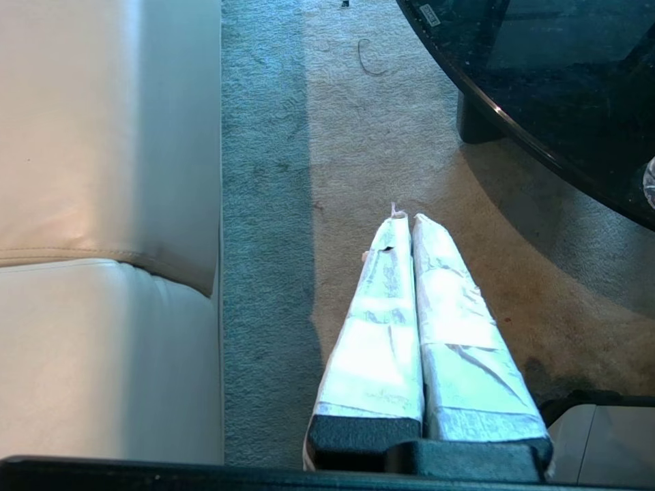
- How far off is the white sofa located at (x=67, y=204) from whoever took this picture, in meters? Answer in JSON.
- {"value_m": 0.394}
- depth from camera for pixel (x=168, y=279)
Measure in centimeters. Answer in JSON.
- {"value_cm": 47.2}
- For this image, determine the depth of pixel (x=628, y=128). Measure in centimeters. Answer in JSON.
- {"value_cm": 34.7}
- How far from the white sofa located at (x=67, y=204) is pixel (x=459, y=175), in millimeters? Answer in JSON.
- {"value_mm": 627}
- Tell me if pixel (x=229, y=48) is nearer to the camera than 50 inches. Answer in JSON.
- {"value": true}
